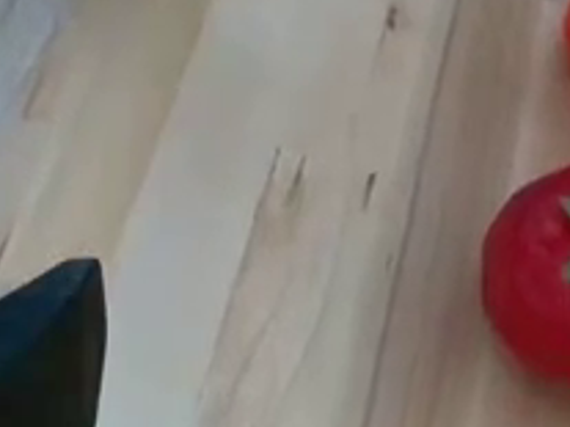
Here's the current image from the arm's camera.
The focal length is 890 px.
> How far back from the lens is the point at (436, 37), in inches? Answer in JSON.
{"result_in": 14}
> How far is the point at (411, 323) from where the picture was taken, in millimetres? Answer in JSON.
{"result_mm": 311}
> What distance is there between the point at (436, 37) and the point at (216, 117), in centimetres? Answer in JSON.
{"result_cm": 10}
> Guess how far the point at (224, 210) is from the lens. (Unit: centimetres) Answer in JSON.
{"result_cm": 33}
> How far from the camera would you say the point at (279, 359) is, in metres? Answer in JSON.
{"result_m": 0.30}
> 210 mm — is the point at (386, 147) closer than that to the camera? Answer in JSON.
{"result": false}
